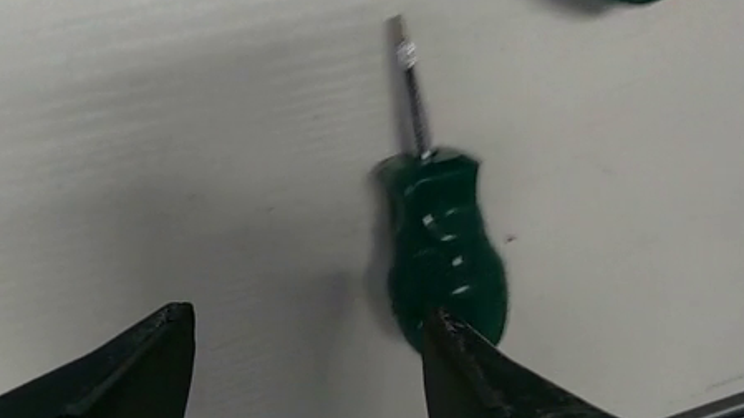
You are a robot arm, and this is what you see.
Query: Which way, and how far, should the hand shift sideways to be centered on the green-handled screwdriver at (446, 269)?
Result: 3.7 centimeters to the right, approximately.
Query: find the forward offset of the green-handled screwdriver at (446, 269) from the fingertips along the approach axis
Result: It's 2.4 centimeters.
